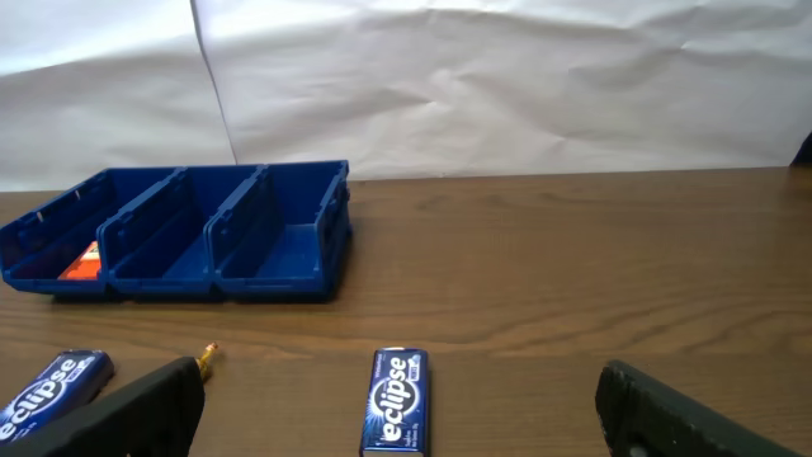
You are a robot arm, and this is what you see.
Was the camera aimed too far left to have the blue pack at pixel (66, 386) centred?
no
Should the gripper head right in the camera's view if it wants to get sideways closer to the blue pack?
no
